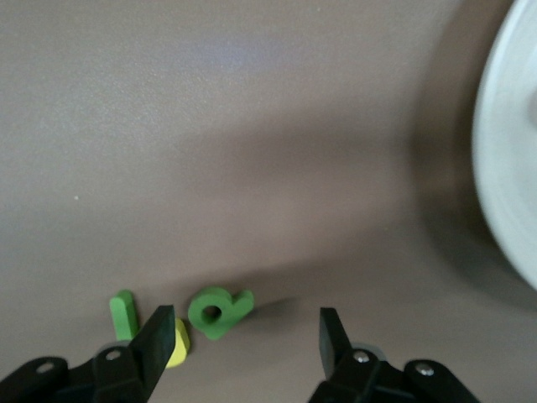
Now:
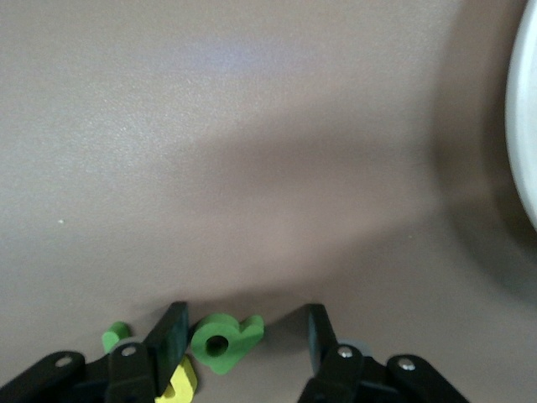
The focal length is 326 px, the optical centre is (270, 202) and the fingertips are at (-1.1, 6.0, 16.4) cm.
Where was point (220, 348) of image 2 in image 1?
[213, 316]
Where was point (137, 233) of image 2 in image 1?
[144, 212]
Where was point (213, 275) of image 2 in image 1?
[211, 253]
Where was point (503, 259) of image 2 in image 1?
[462, 249]
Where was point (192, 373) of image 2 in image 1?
[186, 336]
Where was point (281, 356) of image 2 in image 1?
[268, 326]
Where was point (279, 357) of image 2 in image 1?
[267, 327]
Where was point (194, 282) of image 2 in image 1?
[193, 258]
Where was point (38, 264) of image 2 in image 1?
[53, 234]
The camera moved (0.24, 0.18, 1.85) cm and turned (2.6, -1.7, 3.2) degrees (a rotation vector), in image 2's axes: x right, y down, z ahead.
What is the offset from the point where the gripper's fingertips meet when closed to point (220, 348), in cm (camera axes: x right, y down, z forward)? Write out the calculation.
Match in image 1: (213, 316)
Lens distortion: small
With the camera's turn undone = (213, 316) rotated by (-2.6, 1.7, -3.2) degrees = (229, 335)
Shift in y = 335 - 348 = -13 px
Pixels from centre = 335 - 202 = 133 px
Depth = (focal length × move down - pixels from centre × move ahead) / shift = (326 × 0.18 - 133 × 1.85) / (-13) = (58.68 - 246.05) / (-13) = -187.37 / (-13) = 14.4 cm
Right of the camera = (x - centre x) × depth / focal length = (220 - 270) × 14.4 / 326 = -2.2 cm
Down from the camera = (y - centre y) × depth / focal length = (348 - 202) × 14.4 / 326 = 6.4 cm
Offset = (right, down, depth) - fingertips = (-2.2, 6.4, 14.4) - (-1.1, 6.0, 16.4) = (-1.1, 0.4, -2.0) cm
Would closing now pinch that exact spot? yes
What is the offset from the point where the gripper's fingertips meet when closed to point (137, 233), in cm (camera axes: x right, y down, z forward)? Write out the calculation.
Match in image 1: (144, 212)
Lens distortion: small
With the camera's turn undone = (144, 212) rotated by (-2.6, 1.7, -3.2) degrees = (156, 233)
Shift in x = 156 - 137 = 19 px
Pixels from centre = 156 - 270 = -114 px
Depth = (focal length × move right - pixels from centre × move ahead) / shift = (326 × 0.24 - (-114) × 1.85) / 19 = (78.24 - (-210.9)) / 19 = 289.14 / 19 = 15.2 cm
Right of the camera = (x - centre x) × depth / focal length = (137 - 270) × 15.2 / 326 = -6.2 cm
Down from the camera = (y - centre y) × depth / focal length = (233 - 202) × 15.2 / 326 = 1.4 cm
Offset = (right, down, depth) - fingertips = (-6.2, 1.4, 15.2) - (-1.1, 6.0, 16.4) = (-5.1, -4.6, -1.2) cm
Would closing now pinch that exact spot? no
